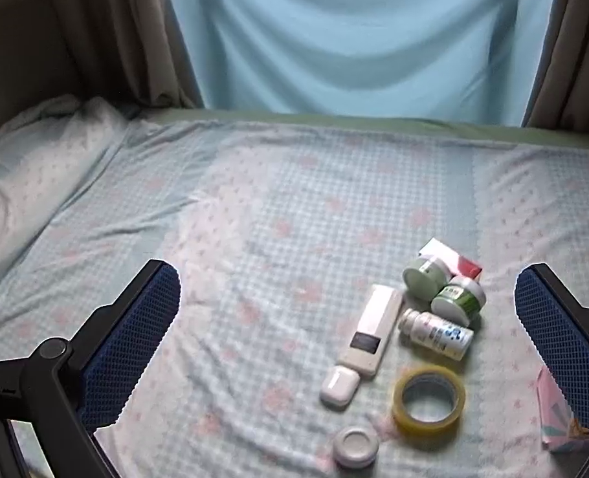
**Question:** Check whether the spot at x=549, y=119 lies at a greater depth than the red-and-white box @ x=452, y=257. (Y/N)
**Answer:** Y

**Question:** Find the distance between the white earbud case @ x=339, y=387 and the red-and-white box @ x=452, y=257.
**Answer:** 27.8 cm

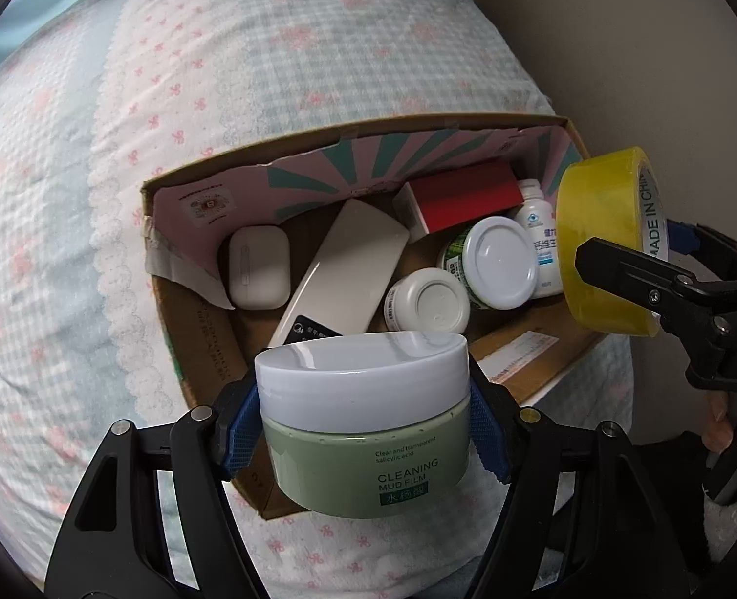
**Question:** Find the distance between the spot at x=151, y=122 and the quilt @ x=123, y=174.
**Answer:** 5.6 cm

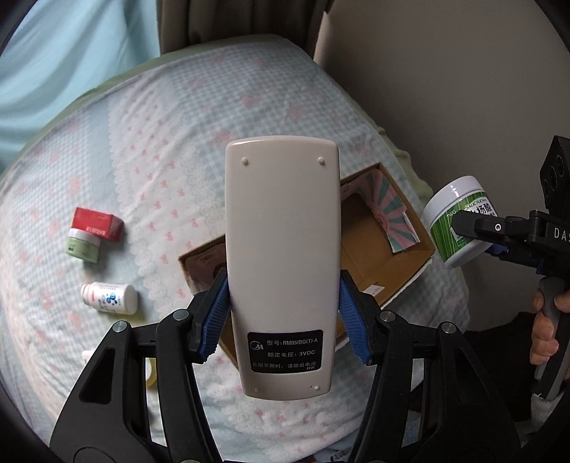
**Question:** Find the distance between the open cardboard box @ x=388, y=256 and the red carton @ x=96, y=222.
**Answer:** 51.2 cm

